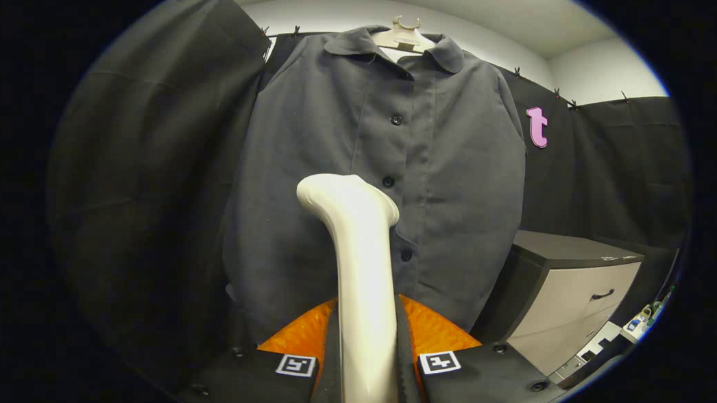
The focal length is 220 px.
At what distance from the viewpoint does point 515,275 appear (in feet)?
0.882

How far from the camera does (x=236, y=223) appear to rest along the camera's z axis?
10.15 inches

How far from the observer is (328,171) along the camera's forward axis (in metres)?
0.281

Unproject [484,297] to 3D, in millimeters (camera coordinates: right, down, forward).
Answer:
(191, 169, 274)

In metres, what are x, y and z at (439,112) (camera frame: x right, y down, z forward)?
(0.118, -0.153, 0.292)

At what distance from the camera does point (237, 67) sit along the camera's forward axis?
2.384ft

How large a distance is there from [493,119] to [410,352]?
377 mm

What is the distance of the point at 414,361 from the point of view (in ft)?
0.216

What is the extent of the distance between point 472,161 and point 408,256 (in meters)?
0.177

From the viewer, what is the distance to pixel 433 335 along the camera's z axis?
0.085 metres

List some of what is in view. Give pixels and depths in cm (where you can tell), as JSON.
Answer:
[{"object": "grey shirt", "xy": [336, 143], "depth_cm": 28.5}, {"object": "white steamer", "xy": [363, 294], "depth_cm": 11.0}, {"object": "hanger", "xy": [404, 37]}]

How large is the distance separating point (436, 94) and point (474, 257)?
0.923ft

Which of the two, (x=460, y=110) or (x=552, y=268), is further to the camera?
(x=460, y=110)

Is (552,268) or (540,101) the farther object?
(540,101)

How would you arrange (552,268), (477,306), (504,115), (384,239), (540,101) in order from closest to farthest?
(384,239)
(552,268)
(477,306)
(504,115)
(540,101)

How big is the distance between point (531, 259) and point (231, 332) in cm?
112.6

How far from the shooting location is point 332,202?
154 mm

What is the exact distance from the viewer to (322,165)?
281 mm
